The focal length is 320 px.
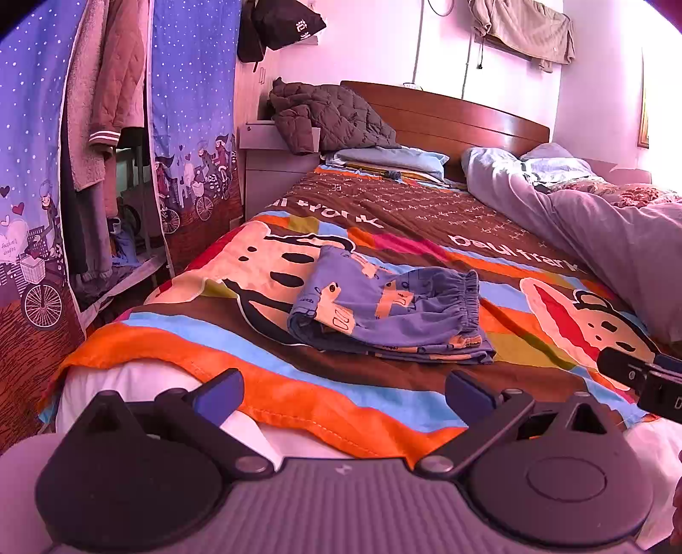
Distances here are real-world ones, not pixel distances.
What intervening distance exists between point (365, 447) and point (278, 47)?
1.799 m

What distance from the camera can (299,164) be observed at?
61.38 inches

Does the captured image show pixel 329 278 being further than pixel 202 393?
Yes

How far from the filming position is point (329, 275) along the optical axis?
354mm

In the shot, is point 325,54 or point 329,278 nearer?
point 329,278

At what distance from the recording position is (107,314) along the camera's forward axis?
36.33 inches

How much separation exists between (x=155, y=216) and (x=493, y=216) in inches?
47.89

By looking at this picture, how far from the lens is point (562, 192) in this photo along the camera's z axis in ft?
2.804

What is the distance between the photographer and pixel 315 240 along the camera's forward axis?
0.579 meters

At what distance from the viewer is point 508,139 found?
178.7 centimetres

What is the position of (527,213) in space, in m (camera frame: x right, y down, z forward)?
(0.659, -0.295, 0.975)

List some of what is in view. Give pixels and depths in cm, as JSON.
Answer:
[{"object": "blue pants", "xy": [390, 308], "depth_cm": 33.3}, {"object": "grey duvet", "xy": [597, 238], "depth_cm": 63.4}, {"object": "striped cartoon bedspread", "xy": [264, 349], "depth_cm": 27.6}]

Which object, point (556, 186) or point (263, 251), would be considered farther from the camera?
point (556, 186)

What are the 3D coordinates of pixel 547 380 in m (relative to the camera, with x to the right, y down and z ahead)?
(0.218, 0.091, 0.280)

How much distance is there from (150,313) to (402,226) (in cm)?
59.6

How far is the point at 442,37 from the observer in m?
1.560

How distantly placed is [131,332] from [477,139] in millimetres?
2206

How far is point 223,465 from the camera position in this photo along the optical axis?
58 millimetres
